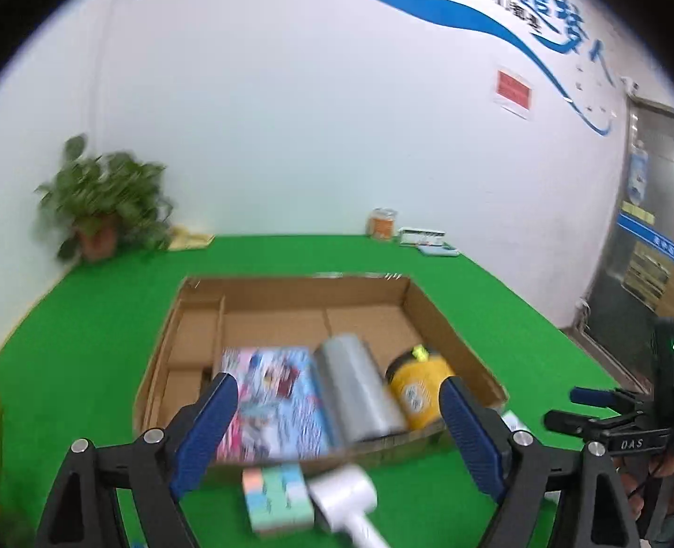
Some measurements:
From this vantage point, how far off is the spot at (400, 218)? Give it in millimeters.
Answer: roughly 1056 mm
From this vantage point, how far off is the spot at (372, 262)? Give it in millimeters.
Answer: roughly 821 mm
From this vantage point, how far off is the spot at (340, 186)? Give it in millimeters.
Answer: roughly 955 mm
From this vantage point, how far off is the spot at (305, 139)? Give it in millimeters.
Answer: roughly 858 mm
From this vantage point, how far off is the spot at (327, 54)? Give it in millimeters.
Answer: roughly 735 mm
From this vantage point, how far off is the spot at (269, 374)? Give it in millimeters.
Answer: roughly 338 mm
